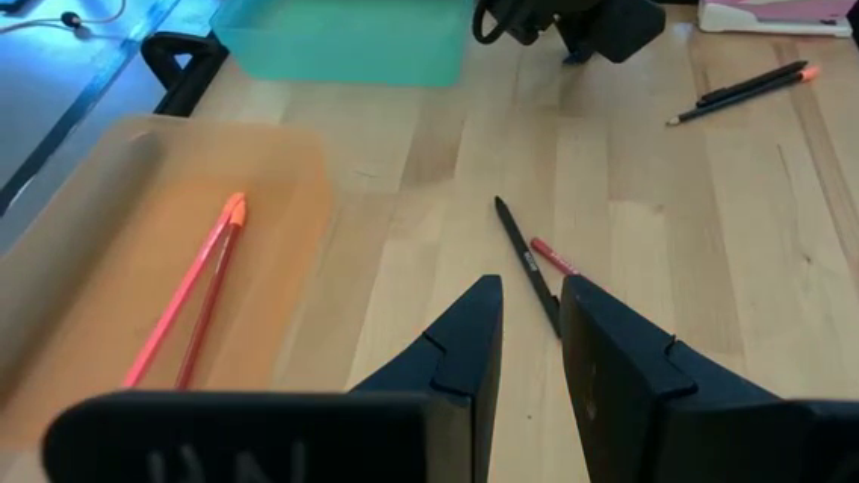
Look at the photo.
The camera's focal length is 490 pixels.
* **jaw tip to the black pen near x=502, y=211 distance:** 31.4 cm
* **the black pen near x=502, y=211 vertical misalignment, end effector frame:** down by 8.5 cm
